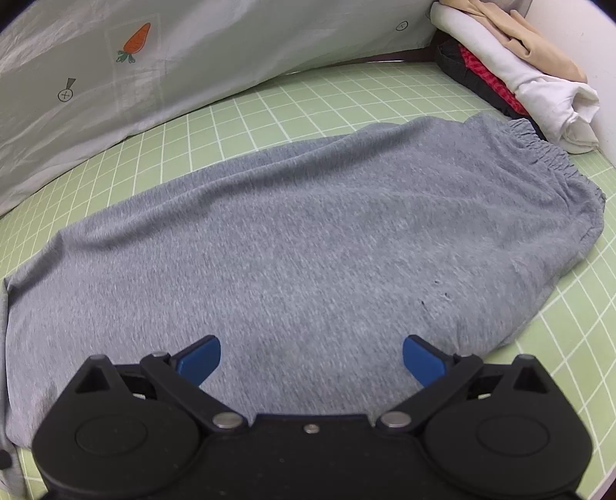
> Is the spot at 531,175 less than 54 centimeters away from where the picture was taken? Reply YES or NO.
YES.
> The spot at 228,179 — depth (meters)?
0.239 meters.
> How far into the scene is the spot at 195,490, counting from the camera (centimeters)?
3.4 centimeters.
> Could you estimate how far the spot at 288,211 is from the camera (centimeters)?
22.4 centimeters.
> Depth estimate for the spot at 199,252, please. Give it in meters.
0.214 meters.
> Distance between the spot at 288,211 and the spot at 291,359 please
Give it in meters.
0.115 meters.
